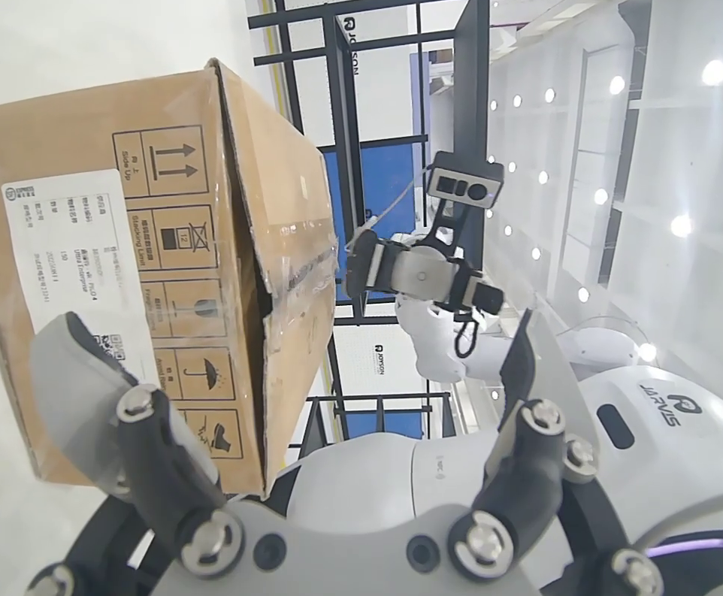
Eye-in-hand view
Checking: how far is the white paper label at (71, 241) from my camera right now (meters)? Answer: 0.182 meters
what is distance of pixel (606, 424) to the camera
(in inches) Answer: 17.1 inches
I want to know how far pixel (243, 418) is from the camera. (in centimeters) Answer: 20.1 centimeters
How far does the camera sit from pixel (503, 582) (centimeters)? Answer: 5.2 centimeters
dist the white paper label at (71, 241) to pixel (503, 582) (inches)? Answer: 9.1 inches
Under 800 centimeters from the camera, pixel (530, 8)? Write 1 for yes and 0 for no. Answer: 1
